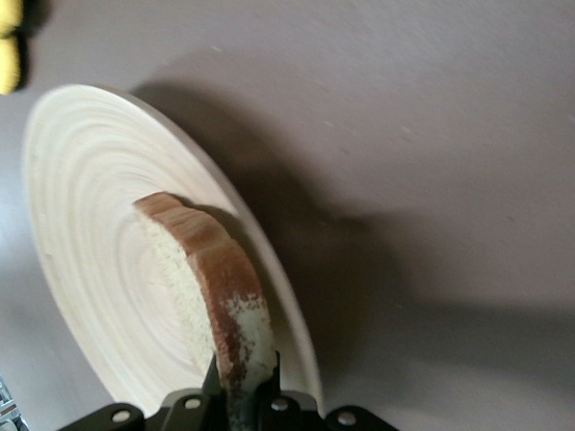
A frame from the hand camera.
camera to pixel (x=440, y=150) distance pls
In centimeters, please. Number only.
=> 15.0
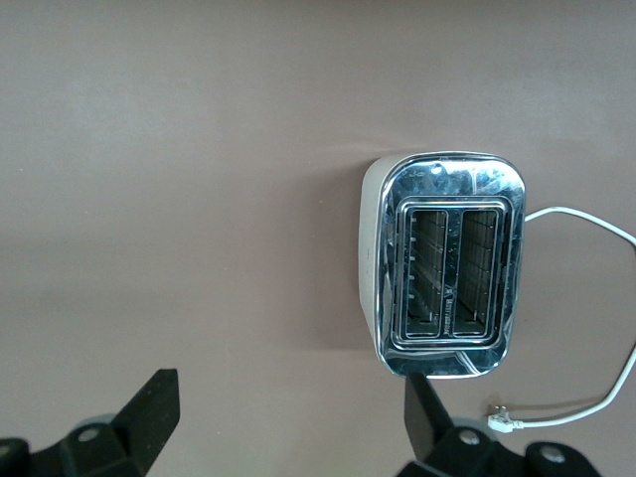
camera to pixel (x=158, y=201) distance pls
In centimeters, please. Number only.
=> 56.3
